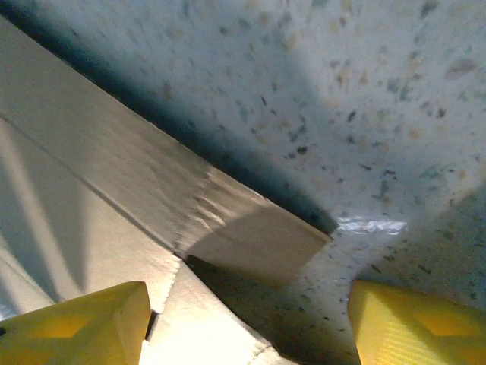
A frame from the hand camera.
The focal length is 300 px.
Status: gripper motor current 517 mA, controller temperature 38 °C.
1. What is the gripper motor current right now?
517 mA
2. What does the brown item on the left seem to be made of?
It seems to be made of cardboard.
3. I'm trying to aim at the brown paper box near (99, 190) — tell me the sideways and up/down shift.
Left by 60 millimetres, then up by 18 millimetres
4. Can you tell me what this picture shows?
Folded brown cardboard with flaps lies on a pale speckled surface, with two yellow gripper fingers at the bottom corners.
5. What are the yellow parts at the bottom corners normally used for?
They look like gripper fingers, which are normally used for grasping and holding things.
